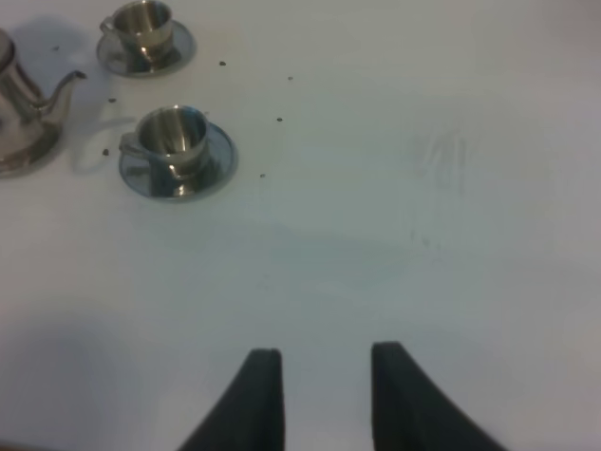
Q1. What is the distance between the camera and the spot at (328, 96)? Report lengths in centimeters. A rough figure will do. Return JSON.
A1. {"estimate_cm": 57}

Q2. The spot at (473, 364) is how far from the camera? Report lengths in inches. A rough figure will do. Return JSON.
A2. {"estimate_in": 16}

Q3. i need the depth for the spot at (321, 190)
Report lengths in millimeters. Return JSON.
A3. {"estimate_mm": 496}

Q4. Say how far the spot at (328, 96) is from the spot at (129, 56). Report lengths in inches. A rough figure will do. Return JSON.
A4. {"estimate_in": 8}

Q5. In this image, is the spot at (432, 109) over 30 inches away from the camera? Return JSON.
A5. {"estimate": false}

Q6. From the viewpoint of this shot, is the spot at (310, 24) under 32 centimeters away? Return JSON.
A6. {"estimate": false}

